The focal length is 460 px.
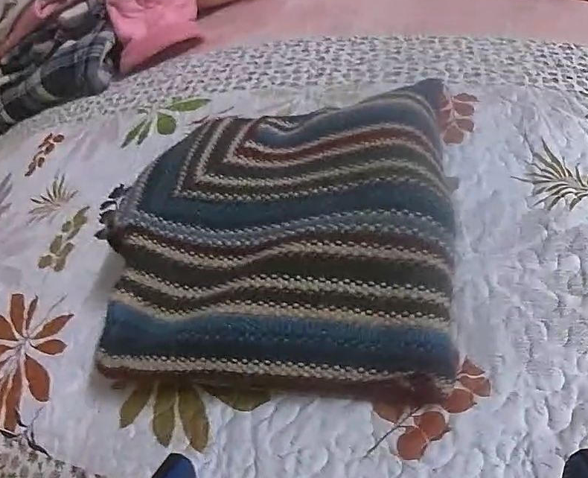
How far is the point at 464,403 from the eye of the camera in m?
0.26

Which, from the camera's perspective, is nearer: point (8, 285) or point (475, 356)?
point (475, 356)

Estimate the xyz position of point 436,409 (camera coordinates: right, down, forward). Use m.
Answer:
(0.089, 0.107, 0.263)

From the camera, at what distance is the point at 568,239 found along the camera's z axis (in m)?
0.32

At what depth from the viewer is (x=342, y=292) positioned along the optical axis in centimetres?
27.7

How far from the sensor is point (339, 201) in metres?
0.31

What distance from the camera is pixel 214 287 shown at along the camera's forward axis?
1.009ft

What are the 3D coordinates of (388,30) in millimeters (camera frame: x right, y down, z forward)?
(130, -327, 646)

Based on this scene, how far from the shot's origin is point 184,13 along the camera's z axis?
75.5 cm

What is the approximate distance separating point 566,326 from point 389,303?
13.4cm

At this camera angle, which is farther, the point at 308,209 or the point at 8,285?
the point at 8,285

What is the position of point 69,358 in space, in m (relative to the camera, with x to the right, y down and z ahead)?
(-0.206, 0.096, 0.366)

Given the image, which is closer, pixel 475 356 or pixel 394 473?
pixel 394 473

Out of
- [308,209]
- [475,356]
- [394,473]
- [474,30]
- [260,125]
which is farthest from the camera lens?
[474,30]

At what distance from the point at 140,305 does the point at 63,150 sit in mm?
461

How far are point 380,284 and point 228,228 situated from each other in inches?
4.85

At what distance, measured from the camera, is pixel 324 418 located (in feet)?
0.91

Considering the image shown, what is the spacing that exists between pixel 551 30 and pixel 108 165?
66.8 cm

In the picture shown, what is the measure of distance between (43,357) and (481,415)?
37.8cm

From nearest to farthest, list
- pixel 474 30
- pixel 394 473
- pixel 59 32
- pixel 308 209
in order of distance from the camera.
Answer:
pixel 394 473, pixel 308 209, pixel 474 30, pixel 59 32

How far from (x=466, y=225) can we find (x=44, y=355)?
39.6 cm

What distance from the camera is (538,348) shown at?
0.886 feet

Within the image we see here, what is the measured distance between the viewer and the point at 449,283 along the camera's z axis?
0.899 feet
